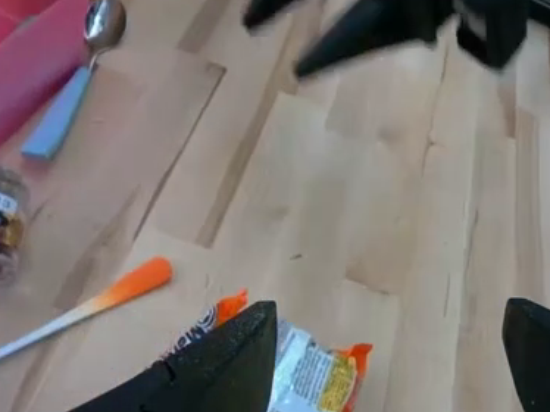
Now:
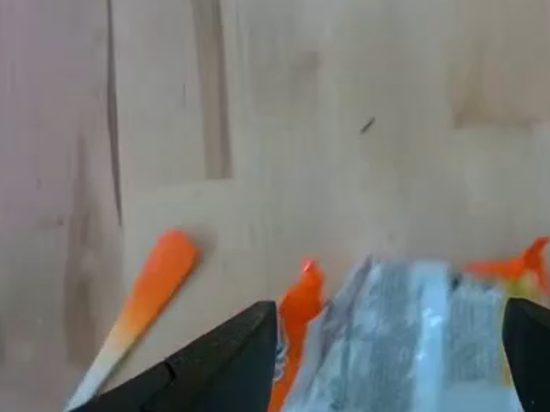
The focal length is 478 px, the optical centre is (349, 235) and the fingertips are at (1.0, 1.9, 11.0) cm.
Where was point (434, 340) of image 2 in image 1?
[289, 365]
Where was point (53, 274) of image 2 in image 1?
[76, 250]
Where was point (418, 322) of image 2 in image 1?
[285, 352]
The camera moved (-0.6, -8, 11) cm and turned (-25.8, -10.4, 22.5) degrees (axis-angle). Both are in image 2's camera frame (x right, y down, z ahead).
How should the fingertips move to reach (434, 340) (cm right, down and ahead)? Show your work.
Match in image 1: (289, 365)
Lens distortion: small
With the camera's turn undone = (289, 365) rotated by (25.8, 10.4, -22.5) degrees = (387, 146)
Parallax in y = 146 - 340 = -194 px
Pixels from centre = 146 - 235 = -89 px
Depth = (focal length * move down - pixels from centre * move ahead) / parallax = (478 * (-8) - (-89) * 11) / (-194) = (-3824 - (-979)) / (-194) = -2845 / (-194) = 14.7 cm
Right of the camera = (x - centre x) * depth / focal length = (434 - 349) * 14.7 / 478 = 2.6 cm
Down from the camera = (y - centre y) * depth / focal length = (340 - 235) * 14.7 / 478 = 3.2 cm
Offset = (right, down, depth) - fingertips = (2.6, 3.2, 14.7) - (1.0, 1.9, 11.0) = (1.6, 1.3, 3.7) cm
Between the fingers? no
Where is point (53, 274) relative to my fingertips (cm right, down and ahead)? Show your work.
Match in image 1: (76, 250)
Lens distortion: small
With the camera's turn undone = (76, 250) rotated by (25.8, 10.4, -22.5) degrees = (156, 124)
Parallax in y = 124 - 274 = -150 px
Pixels from centre = 124 - 235 = -111 px
Depth = (focal length * move down - pixels from centre * move ahead) / parallax = (478 * (-8) - (-111) * 11) / (-150) = (-3824 - (-1221)) / (-150) = -2603 / (-150) = 17.4 cm
Right of the camera = (x - centre x) * depth / focal length = (53 - 349) * 17.4 / 478 = -10.8 cm
Down from the camera = (y - centre y) * depth / focal length = (274 - 235) * 17.4 / 478 = 1.4 cm
Offset = (right, down, depth) - fingertips = (-10.8, 1.4, 17.4) - (1.0, 1.9, 11.0) = (-11.8, -0.5, 6.4) cm
Between the fingers? no
